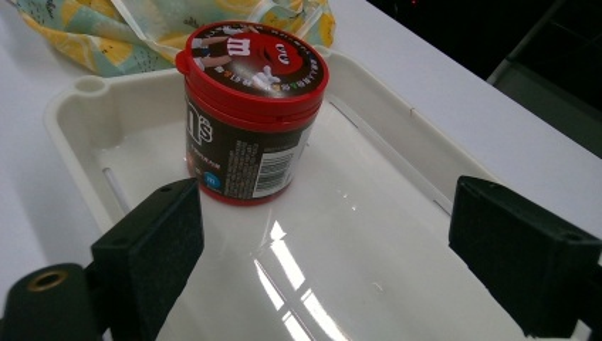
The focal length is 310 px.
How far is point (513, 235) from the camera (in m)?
0.070
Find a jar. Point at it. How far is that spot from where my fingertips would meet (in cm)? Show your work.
Where the fingertips would meet: pixel (324, 188), depth ~ 11.2 cm
Jar: pixel (247, 112), depth ~ 12.3 cm
Ahead = object depth - fingertip depth = 12.3 - 11.2 = 1.1 cm
Right of the fingertips ~ -3.0 cm
Down from the fingertips ~ -2.9 cm
Total distance = sqrt(ahead**2 + right**2 + down**2) = sqrt(1.1**2 + (-3.0)**2 + (-2.9)**2) = 4.3 cm
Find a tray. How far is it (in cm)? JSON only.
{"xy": [71, 107], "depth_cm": 14.6}
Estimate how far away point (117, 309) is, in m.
0.061
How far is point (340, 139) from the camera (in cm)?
23.7
